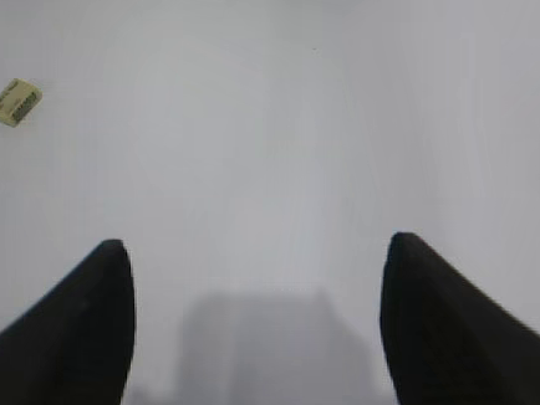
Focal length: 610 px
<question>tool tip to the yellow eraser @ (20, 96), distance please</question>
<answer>35.1 centimetres</answer>
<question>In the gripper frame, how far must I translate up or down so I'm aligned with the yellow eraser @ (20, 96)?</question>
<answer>down 6.5 centimetres</answer>
